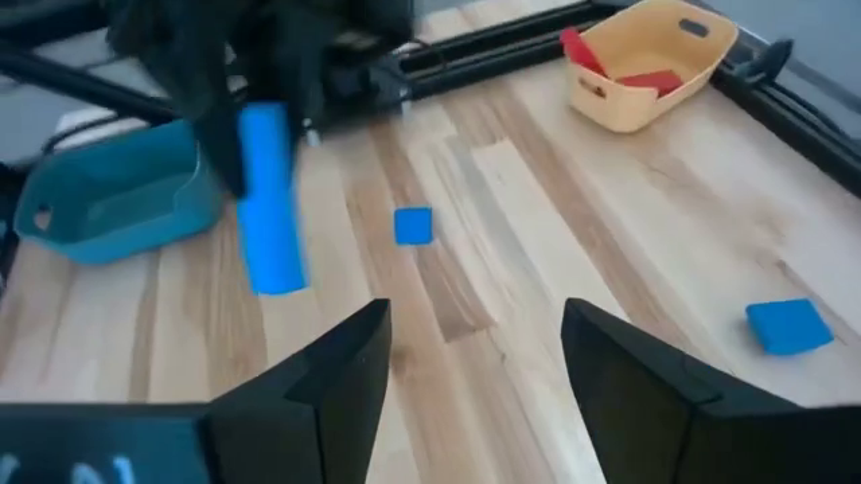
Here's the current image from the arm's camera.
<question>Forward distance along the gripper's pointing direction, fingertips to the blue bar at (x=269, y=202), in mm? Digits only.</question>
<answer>77</answer>
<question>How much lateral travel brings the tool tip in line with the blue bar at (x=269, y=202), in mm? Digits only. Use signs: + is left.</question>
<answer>79</answer>
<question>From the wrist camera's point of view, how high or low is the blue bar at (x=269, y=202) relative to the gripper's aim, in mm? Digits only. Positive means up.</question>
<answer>10</answer>
